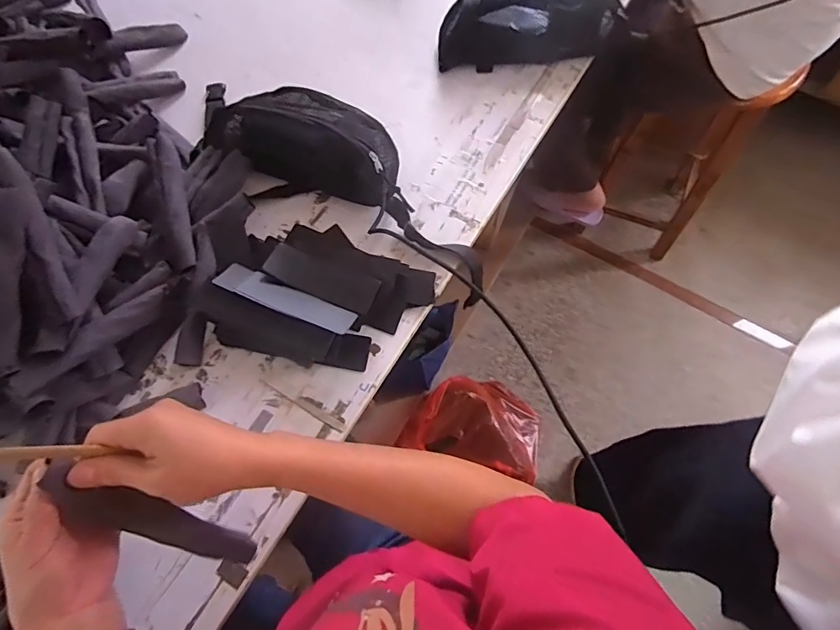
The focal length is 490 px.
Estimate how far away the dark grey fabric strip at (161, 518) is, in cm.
39.3
